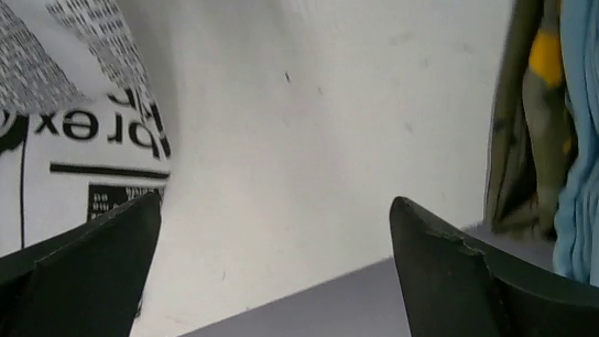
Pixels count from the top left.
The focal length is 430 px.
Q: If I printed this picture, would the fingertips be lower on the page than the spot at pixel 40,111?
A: Yes.
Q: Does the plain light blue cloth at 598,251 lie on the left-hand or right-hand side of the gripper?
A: Right.
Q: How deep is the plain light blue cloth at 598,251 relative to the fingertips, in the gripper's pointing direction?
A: About 0.029 metres.
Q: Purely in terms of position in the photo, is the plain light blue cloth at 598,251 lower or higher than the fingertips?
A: Lower.
